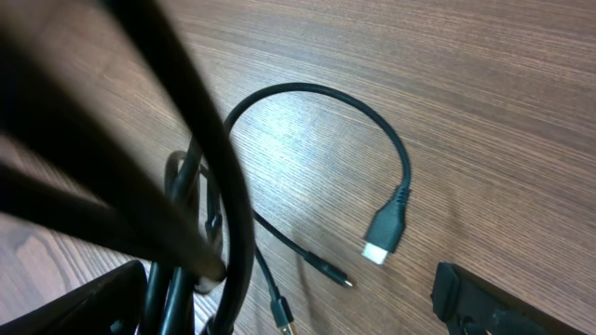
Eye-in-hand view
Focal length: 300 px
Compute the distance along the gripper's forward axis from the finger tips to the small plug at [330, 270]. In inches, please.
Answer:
5.2
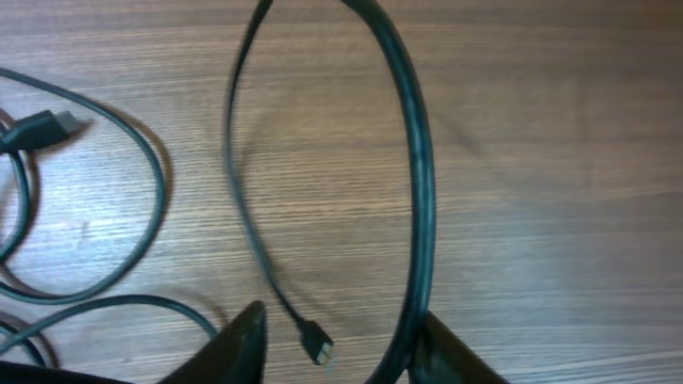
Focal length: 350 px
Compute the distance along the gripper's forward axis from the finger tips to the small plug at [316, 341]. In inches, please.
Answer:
3.9
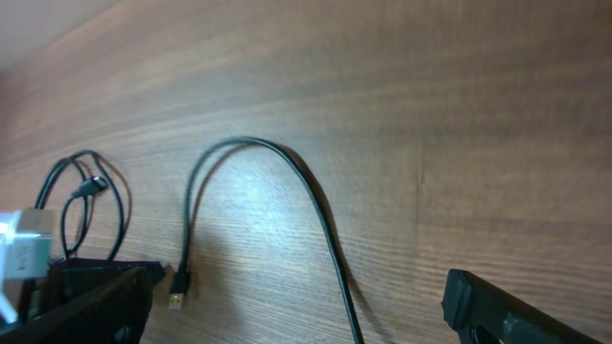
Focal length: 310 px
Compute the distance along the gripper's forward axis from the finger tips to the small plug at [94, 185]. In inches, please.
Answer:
10.9
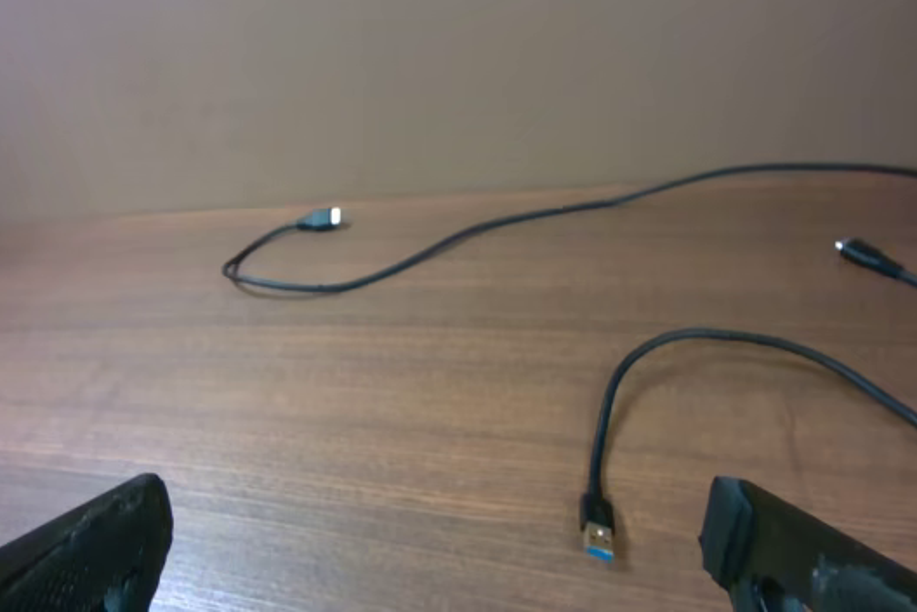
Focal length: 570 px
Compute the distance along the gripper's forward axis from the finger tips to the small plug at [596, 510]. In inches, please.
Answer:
4.9
